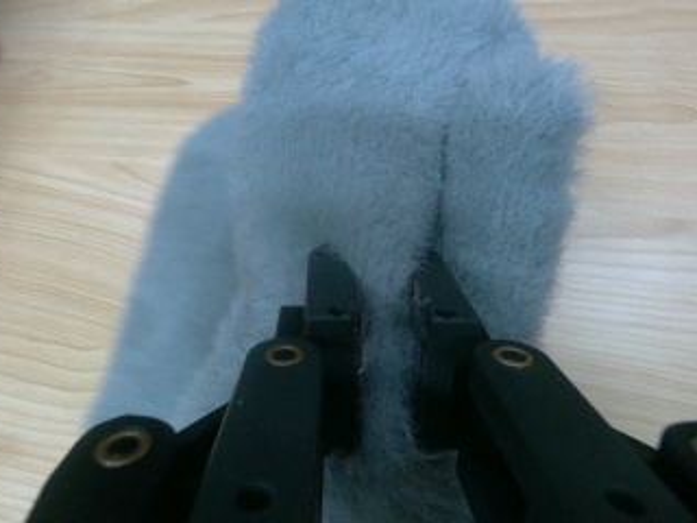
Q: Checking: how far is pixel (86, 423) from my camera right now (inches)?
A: 7.9
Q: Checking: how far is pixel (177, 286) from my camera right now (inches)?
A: 7.7
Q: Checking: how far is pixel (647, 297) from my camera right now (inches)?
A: 7.7
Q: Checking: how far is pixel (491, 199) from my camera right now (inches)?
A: 4.0
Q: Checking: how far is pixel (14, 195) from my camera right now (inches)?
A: 9.8
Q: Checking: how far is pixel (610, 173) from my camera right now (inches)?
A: 8.6
